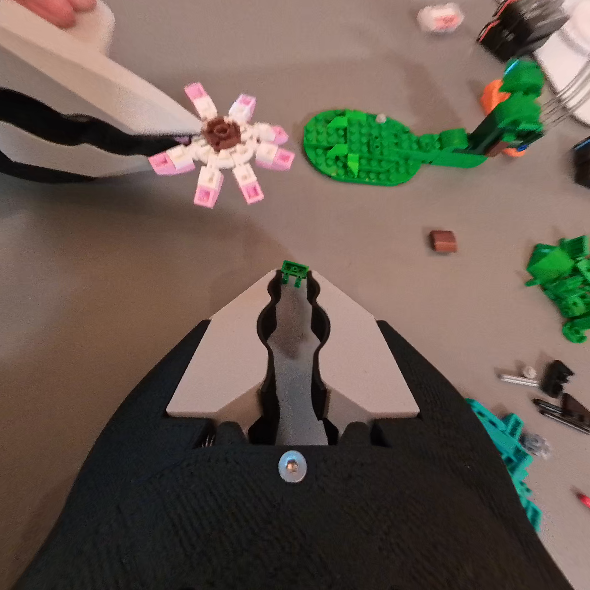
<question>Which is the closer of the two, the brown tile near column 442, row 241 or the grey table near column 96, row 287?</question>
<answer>grey table</answer>
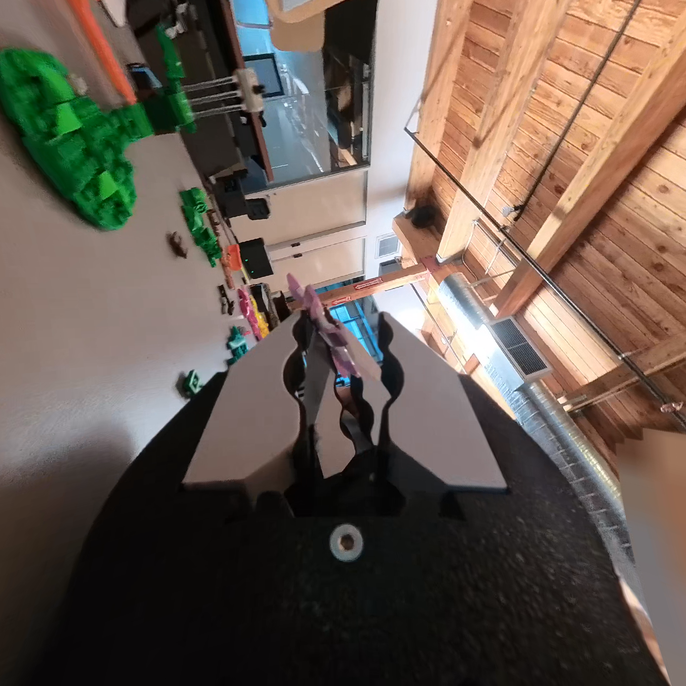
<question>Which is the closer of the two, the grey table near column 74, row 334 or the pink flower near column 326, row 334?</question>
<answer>grey table</answer>
